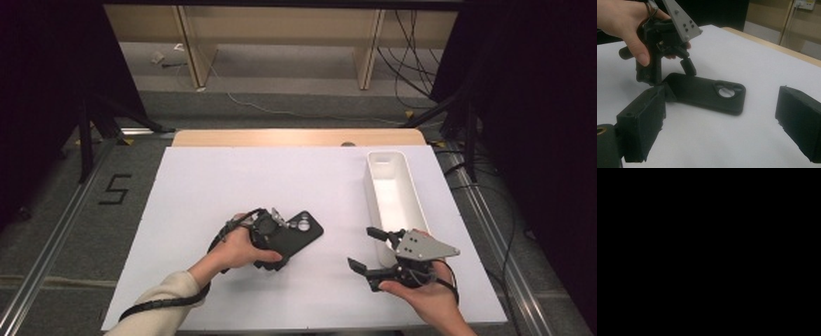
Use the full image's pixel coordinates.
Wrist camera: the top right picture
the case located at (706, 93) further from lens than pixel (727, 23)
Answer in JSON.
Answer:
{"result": false}
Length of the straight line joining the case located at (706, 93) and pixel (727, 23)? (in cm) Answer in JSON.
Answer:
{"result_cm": 143}
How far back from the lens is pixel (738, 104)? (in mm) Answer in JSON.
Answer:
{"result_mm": 259}
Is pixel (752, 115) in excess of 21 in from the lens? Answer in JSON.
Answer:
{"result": false}
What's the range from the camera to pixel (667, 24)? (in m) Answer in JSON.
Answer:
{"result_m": 0.22}
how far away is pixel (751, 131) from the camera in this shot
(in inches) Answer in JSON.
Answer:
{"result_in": 9}
